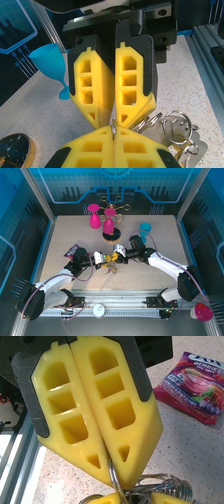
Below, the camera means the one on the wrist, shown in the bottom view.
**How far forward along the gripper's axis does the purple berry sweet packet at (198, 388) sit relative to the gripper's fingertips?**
11.5 in

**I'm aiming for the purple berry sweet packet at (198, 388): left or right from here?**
Right

